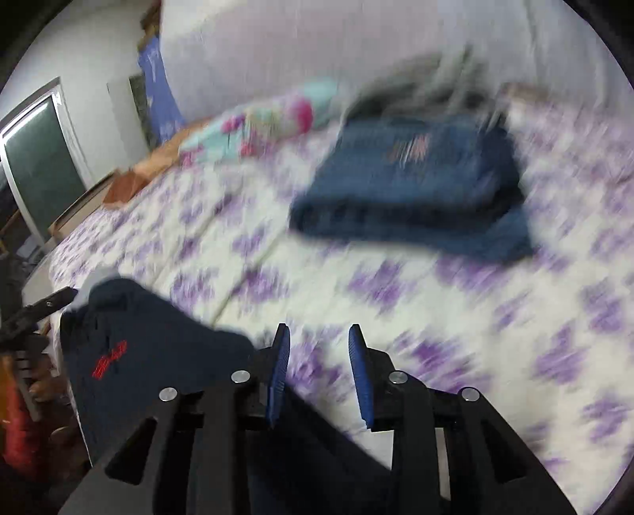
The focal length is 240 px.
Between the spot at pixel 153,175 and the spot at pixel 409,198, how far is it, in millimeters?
roughly 787 millimeters
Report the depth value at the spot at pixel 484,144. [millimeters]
roughly 170 millimeters
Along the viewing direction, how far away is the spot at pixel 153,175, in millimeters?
roughly 616 millimeters
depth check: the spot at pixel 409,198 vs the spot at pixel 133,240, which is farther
the spot at pixel 133,240
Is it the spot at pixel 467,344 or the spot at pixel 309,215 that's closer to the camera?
the spot at pixel 467,344
